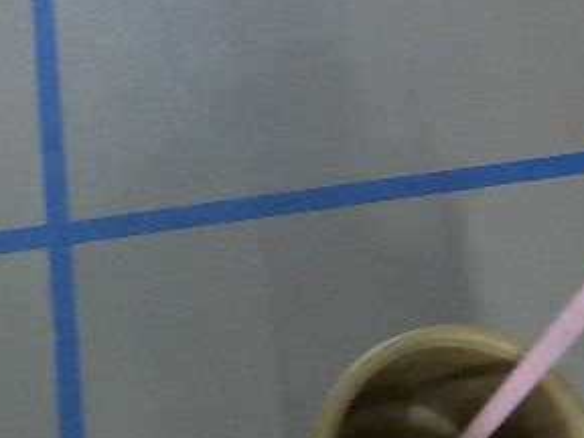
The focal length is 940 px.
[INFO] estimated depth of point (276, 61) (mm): 422
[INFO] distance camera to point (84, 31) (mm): 424
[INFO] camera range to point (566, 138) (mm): 414
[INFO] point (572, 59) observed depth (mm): 425
